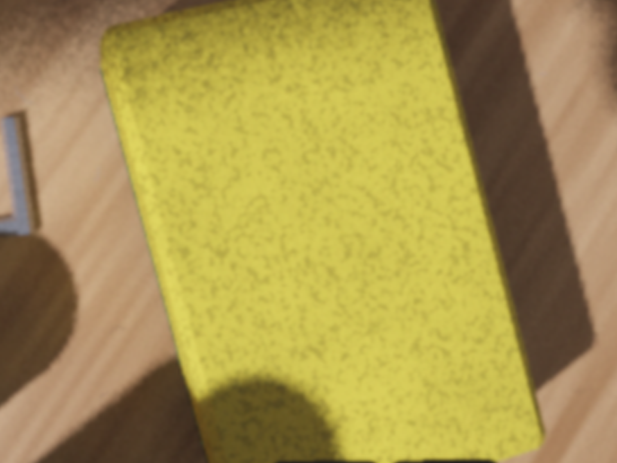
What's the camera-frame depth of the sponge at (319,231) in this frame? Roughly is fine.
It's roughly 22 centimetres from the lens.
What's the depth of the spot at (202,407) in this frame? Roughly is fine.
It's roughly 22 centimetres from the lens.
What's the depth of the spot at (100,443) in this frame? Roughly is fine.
It's roughly 24 centimetres from the lens.
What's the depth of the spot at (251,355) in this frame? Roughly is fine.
It's roughly 22 centimetres from the lens.
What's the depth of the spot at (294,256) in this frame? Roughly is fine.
It's roughly 22 centimetres from the lens.
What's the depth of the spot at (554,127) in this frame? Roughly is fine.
It's roughly 26 centimetres from the lens.
